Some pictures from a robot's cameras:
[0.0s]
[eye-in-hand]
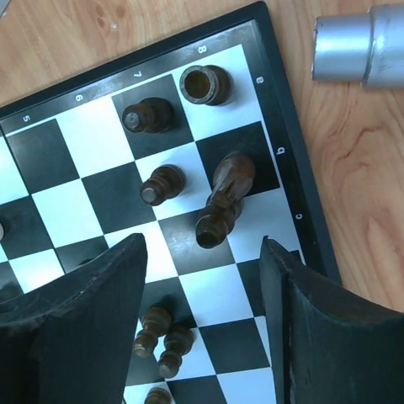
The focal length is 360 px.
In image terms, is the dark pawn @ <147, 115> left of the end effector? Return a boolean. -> True
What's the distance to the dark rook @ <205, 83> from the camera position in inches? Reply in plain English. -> It's 5.1 in away.
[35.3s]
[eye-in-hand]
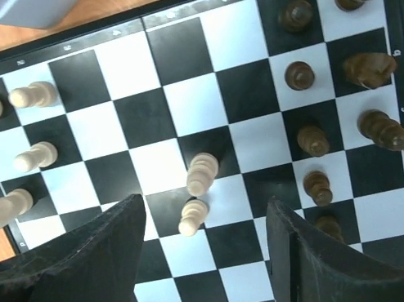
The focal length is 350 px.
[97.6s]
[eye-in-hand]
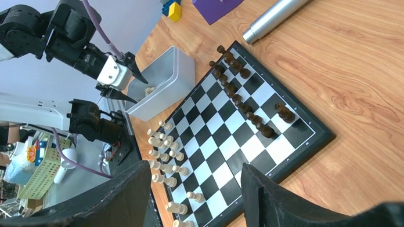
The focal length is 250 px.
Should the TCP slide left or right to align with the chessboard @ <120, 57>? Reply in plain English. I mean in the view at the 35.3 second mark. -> Confirmed: left.
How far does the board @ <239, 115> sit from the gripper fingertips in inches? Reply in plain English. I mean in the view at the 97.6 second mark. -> About 10.7 in.
